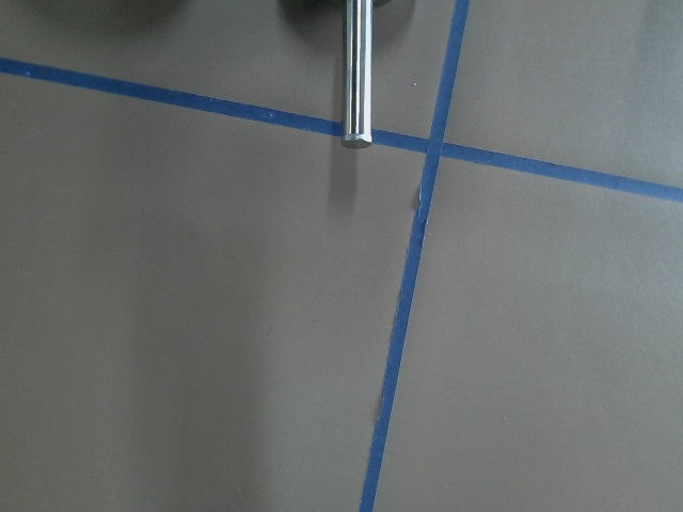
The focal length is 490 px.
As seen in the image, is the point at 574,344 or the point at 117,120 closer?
the point at 117,120

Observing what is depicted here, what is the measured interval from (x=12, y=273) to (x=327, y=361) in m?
0.228

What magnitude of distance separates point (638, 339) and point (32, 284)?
1.450 feet

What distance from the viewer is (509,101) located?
0.357 meters

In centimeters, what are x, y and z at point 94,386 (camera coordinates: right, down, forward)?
(-17.6, 9.4, 34.9)

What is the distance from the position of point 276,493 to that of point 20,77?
34.4 cm

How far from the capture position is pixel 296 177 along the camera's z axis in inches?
13.81

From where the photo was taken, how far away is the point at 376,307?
358 mm

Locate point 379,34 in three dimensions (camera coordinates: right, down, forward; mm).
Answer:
(26, -156, 349)

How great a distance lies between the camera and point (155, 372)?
0.351 m

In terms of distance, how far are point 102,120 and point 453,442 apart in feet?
1.117

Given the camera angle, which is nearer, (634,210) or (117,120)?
(117,120)

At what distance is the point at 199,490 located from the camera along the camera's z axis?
0.356m

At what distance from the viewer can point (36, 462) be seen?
1.145 feet

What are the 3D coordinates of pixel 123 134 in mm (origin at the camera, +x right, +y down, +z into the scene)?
(-153, -83, 343)

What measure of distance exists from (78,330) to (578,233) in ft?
1.204

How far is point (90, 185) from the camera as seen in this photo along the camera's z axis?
343 mm

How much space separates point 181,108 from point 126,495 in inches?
10.99

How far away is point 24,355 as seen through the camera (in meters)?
0.345

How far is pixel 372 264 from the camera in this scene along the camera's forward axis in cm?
35.6
